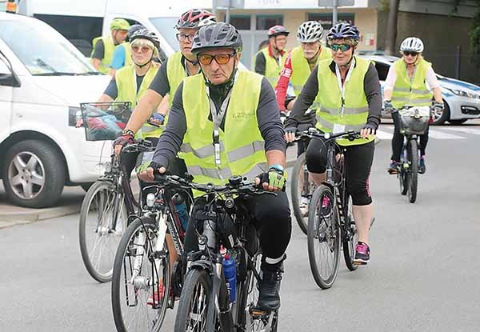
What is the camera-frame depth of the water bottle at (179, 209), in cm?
644.9
